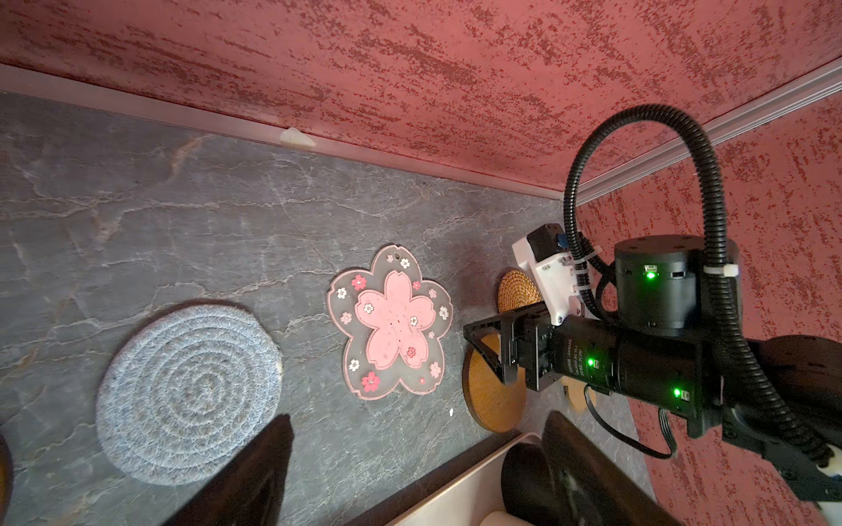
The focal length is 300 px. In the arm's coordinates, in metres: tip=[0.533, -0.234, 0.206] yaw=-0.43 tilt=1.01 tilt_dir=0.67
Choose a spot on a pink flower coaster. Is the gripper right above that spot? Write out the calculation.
Pink flower coaster: at (390, 309)
Spot straight below the gripper: (281, 404)
Offset right in the image ≈ 0.096 m
Offset up in the image ≈ 0.084 m
Image right, in the arm's axes = (cos(yaw), sin(yaw)) = (cos(-0.43), sin(-0.43)) = (0.909, -0.417)
Image up, in the arm's axes = (-sin(yaw), cos(yaw)) = (0.417, 0.909)
Move = offset right * image right + offset up * image up = 0.096 * (0.909, -0.417) + 0.084 * (0.417, 0.909) = (0.122, 0.036) m
New position = tip + move = (0.533, -0.234) + (0.122, 0.036) = (0.655, -0.198) m
Length of the move = sqrt(0.122^2 + 0.036^2) = 0.127 m
Lined up (within 0.02 m)? 0.127 >= 0.02, so no
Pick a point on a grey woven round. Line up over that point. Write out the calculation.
Grey woven round: at (188, 397)
Spot straight below the gripper: (281, 404)
Offset right in the image ≈ -0.062 m
Offset up in the image ≈ 0.006 m
Image right, in the arm's axes = (cos(yaw), sin(yaw)) = (cos(-0.43), sin(-0.43)) = (0.909, -0.417)
Image up, in the arm's axes = (-sin(yaw), cos(yaw)) = (0.417, 0.909)
Move = offset right * image right + offset up * image up = -0.062 * (0.909, -0.417) + 0.006 * (0.417, 0.909) = (-0.054, 0.031) m
New position = tip + move = (0.533, -0.234) + (-0.054, 0.031) = (0.479, -0.203) m
Length of the move = sqrt((-0.054)^2 + 0.031^2) = 0.062 m
Lined up before moving (within 0.02 m)? 0.062 >= 0.02, so no
